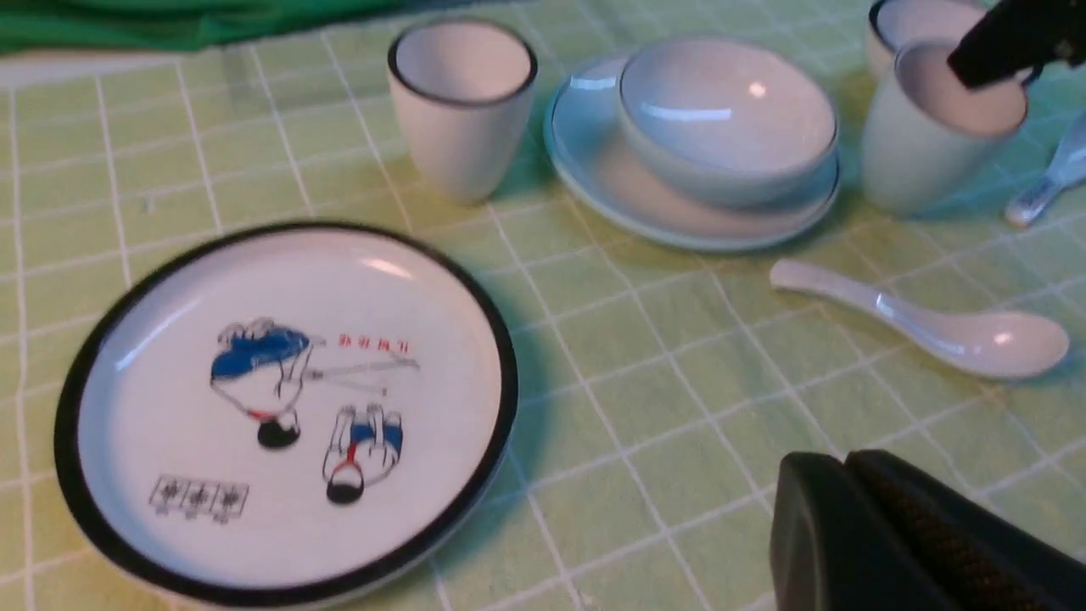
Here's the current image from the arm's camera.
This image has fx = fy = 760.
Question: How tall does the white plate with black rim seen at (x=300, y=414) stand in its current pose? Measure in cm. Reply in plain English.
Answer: It's 2.3cm tall.

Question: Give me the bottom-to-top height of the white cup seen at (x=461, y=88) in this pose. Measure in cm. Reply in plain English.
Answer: I'd say 7.9cm.

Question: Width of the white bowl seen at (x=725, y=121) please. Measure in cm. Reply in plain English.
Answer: Around 13.0cm, I'd say.

